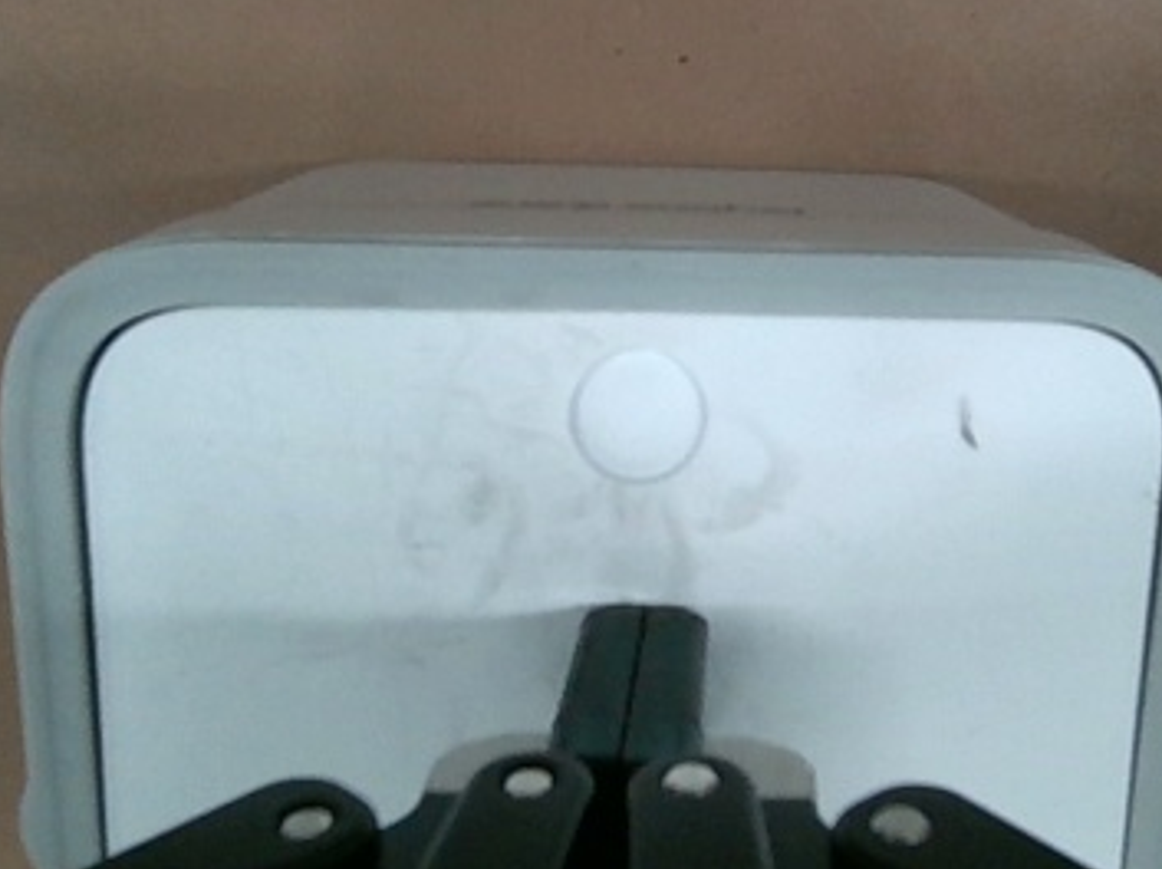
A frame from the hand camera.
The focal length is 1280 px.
Query: Tell me the distance between the camera and the round button.
A) 0.28 metres
B) 0.16 metres
Result: B)
Query: Compute the depth of the flat lid in camera coordinates.
A) 0.05 metres
B) 0.09 metres
C) 0.15 metres
D) 0.03 metres
Result: C)
Query: Width of the round button greater than 0.04 metres?
A) No
B) Yes
Result: A)
Query: From the flat lid near column 317, row 515, how far is the round button near column 636, row 413? Roughly is fine.
Result: 0.04 metres.
